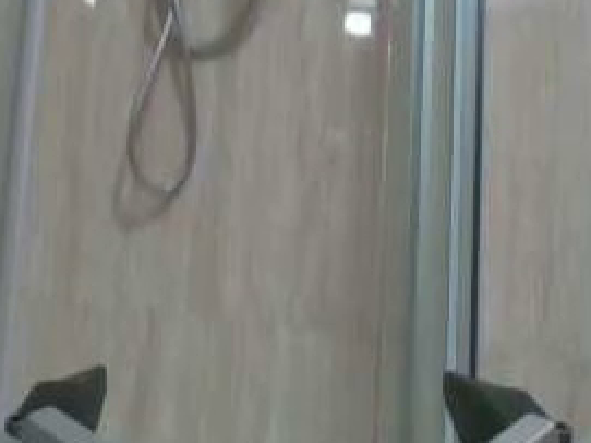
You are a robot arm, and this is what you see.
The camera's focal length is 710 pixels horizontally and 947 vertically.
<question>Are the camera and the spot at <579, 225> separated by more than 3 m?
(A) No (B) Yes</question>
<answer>A</answer>
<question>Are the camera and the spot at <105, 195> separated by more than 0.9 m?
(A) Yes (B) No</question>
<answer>A</answer>
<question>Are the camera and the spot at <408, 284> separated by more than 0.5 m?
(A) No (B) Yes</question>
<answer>B</answer>
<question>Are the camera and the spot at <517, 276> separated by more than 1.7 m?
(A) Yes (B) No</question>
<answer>B</answer>
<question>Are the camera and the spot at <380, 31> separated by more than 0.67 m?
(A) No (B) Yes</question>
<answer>B</answer>
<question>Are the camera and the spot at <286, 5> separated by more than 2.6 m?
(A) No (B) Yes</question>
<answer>A</answer>
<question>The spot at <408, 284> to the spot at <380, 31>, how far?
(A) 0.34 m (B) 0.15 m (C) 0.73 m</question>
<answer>A</answer>
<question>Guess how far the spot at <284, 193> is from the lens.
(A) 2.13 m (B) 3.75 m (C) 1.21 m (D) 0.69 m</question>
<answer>C</answer>
